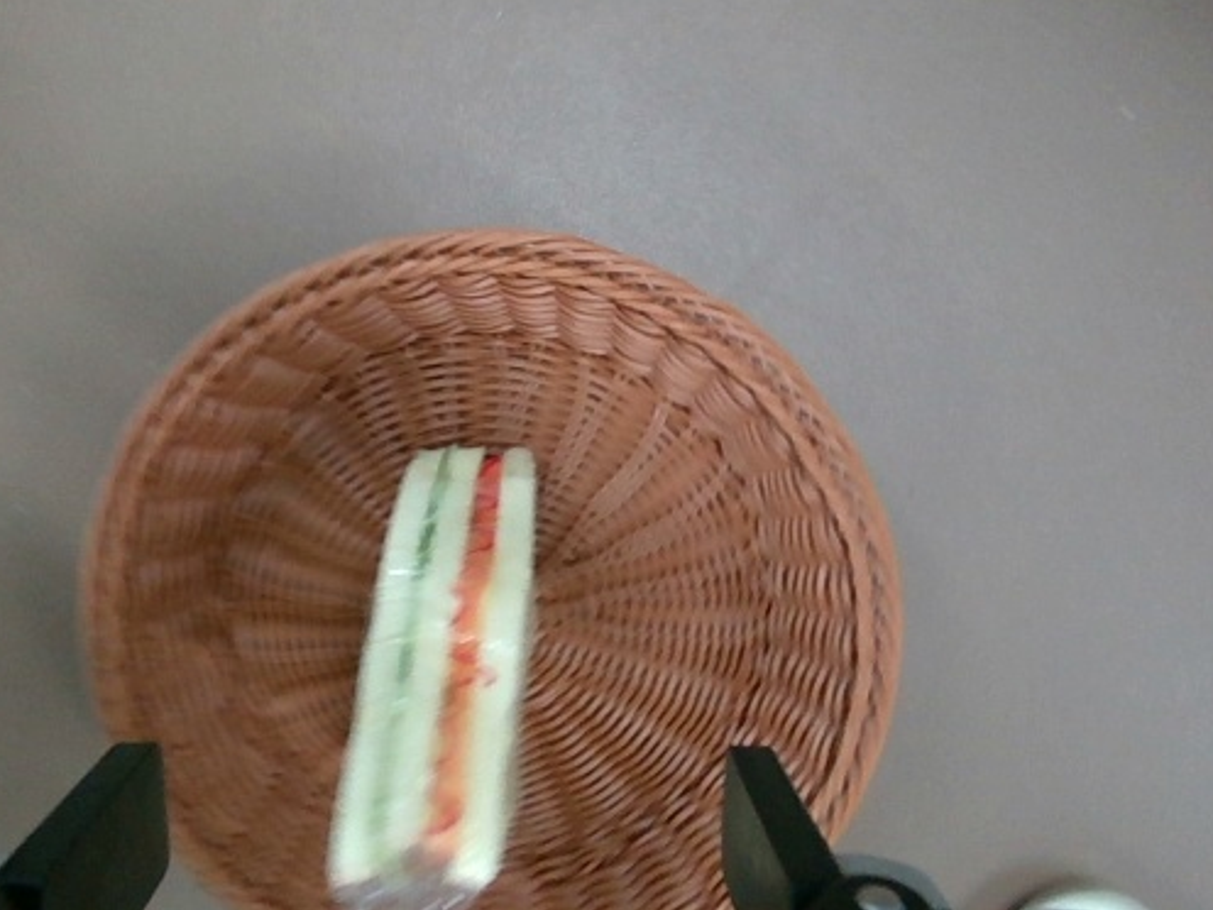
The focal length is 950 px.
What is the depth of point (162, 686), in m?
0.36
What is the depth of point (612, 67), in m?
0.35
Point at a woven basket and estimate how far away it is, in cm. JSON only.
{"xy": [720, 607], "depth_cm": 37.0}
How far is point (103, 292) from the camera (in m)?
0.37
